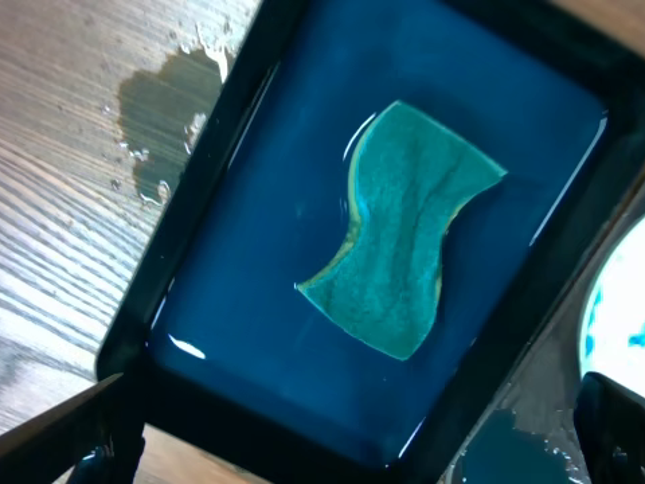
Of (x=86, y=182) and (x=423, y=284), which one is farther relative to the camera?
(x=86, y=182)

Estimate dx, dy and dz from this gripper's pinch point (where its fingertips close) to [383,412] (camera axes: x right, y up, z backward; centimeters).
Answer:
(3.0, -6.8, -16.4)

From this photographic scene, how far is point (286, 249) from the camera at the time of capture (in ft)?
0.81

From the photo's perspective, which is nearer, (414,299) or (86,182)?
(414,299)

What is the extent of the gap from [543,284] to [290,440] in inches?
6.78

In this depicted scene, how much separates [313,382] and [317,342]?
2.5 cm

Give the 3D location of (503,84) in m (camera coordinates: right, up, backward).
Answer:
(0.095, 0.083, -0.223)

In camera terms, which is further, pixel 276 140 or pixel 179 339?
pixel 179 339

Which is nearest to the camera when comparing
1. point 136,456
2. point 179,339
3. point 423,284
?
point 136,456

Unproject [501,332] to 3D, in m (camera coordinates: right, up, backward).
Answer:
(0.101, -0.051, -0.238)

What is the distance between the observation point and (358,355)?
255 millimetres

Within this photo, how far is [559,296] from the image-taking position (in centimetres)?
21.9

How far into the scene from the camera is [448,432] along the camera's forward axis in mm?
246

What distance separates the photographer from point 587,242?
0.696 feet

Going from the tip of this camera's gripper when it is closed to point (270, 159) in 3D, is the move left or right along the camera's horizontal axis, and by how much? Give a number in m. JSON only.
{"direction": "left", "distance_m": 0.035}

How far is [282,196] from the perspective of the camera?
0.799ft

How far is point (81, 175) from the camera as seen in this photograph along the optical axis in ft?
0.83

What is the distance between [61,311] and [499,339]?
0.26 meters

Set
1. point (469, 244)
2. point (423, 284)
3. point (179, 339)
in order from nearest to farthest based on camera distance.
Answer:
point (423, 284) → point (469, 244) → point (179, 339)

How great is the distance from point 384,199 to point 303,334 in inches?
3.82

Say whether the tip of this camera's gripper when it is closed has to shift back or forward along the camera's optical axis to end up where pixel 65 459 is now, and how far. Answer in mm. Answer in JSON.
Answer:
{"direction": "back", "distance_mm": 19}

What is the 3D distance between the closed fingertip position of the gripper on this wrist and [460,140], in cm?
14.5

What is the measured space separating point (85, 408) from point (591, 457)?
99mm

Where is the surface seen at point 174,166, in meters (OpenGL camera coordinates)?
(-0.081, 0.042, -0.248)

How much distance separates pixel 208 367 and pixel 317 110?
0.16 meters

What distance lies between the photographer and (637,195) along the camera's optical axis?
22.4 centimetres

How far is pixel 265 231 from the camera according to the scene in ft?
0.81
